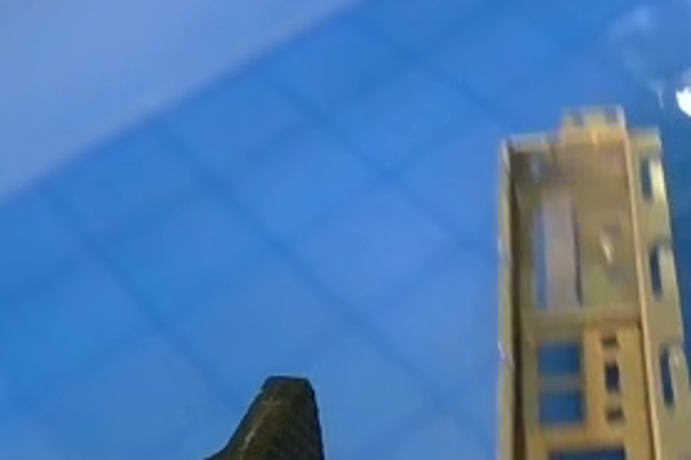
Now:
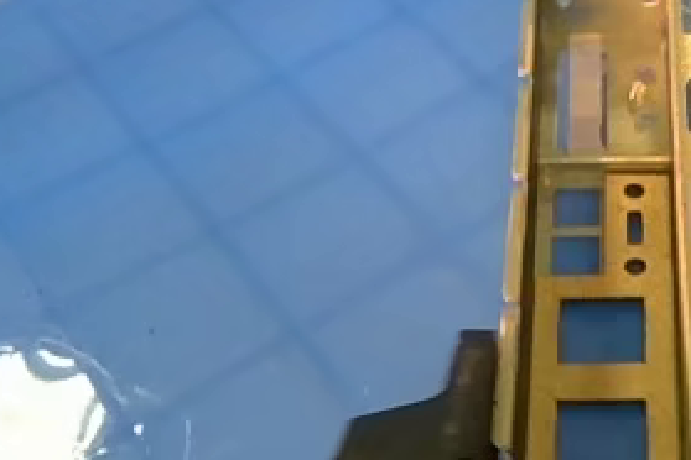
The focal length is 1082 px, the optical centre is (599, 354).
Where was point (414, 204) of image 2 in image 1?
[411, 364]
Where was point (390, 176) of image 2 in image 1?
[386, 339]
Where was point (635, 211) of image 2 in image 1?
[611, 362]
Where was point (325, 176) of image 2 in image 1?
[328, 343]
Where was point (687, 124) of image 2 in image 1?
[650, 288]
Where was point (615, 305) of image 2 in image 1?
[598, 455]
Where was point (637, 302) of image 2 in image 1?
[618, 451]
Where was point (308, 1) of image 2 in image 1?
[299, 171]
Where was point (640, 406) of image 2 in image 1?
out of view
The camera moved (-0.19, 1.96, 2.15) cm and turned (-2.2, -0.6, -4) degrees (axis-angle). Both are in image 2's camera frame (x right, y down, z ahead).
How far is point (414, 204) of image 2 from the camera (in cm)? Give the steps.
Match in image 1: (411, 364)
Lens distortion: small
Corrected for the turn = (411, 364) rotated by (2.2, 0.6, 4) degrees = (424, 310)
Disparity in y = 310 − 204 = 106 px
Pixels from centre = 310 − 354 = -44 px
Depth = (focal length × move down − pixels from centre × move ahead) / disparity = (1082 × 1.96 − (-44) × 2.15) / 106 = (2120.72 − (-94.6)) / 106 = 2215.32 / 106 = 20.9 cm
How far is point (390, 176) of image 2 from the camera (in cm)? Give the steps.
Match in image 1: (386, 339)
Lens distortion: small
Corrected for the turn = (386, 339) rotated by (2.2, 0.6, 4) degrees = (400, 283)
Disparity in y = 283 − 176 = 107 px
Pixels from centre = 283 − 354 = -71 px
Depth = (focal length × move down − pixels from centre × move ahead) / disparity = (1082 × 1.96 − (-71) × 2.15) / 107 = (2120.72 − (-152.65)) / 107 = 2273.37 / 107 = 21.2 cm
